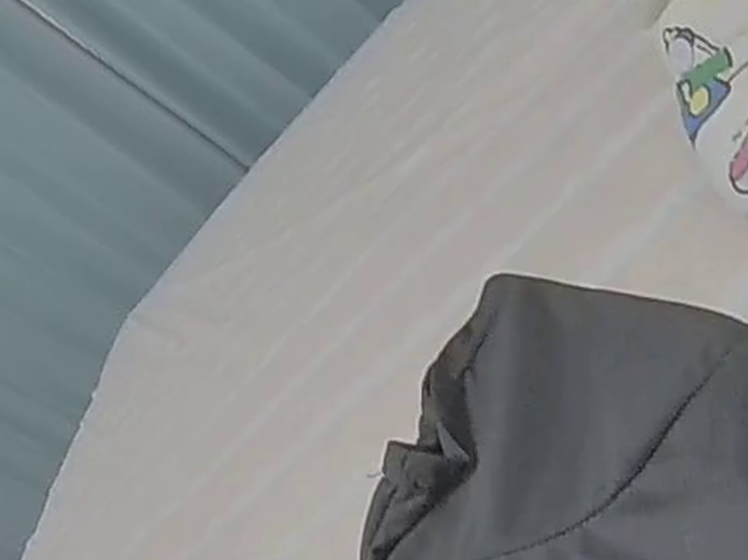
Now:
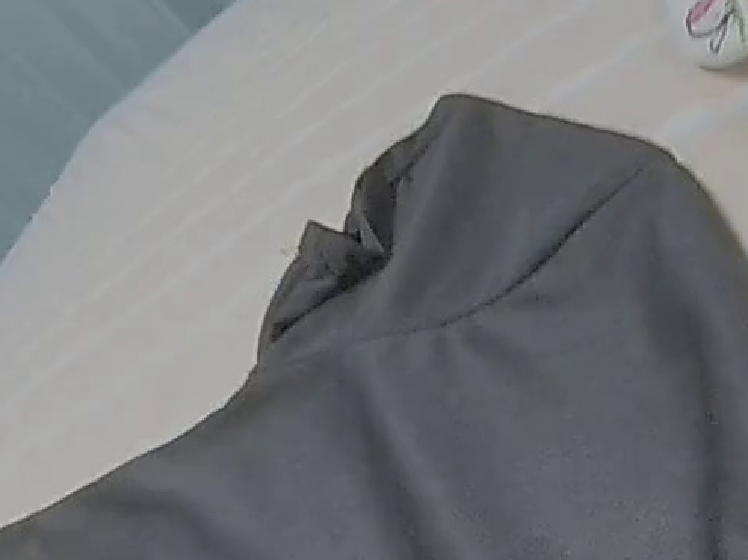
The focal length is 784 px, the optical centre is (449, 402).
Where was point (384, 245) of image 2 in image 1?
[468, 451]
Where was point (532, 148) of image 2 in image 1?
[601, 333]
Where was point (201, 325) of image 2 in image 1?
[288, 546]
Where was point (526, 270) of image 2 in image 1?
[630, 472]
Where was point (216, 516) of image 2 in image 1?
out of view
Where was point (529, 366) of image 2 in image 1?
out of view
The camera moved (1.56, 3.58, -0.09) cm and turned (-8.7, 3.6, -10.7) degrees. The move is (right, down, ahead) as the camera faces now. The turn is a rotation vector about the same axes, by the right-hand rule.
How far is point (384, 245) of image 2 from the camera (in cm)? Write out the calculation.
In image 1: (468, 451)
Lens distortion: small
Without the rotation = (468, 451) rotated by (8.7, -3.6, 10.7) degrees = (421, 330)
Shift in y = 330 - 245 = 85 px
Pixels from centre = 330 - 402 = -72 px
Depth = (focal length * move down - pixels from centre * move ahead) / shift = (784 * 3.58 - (-72) * (-0.09)) / 85 = (2806.72 - 6.48) / 85 = 2800.24 / 85 = 32.9 cm
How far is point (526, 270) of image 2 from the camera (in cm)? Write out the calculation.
In image 1: (630, 472)
Lens distortion: small
Without the rotation = (630, 472) rotated by (8.7, -3.6, 10.7) degrees = (573, 381)
Shift in y = 381 - 270 = 111 px
Pixels from centre = 381 - 402 = -21 px
Depth = (focal length * move down - pixels from centre * move ahead) / shift = (784 * 3.58 - (-21) * (-0.09)) / 111 = (2806.72 - 1.89) / 111 = 2804.83 / 111 = 25.3 cm
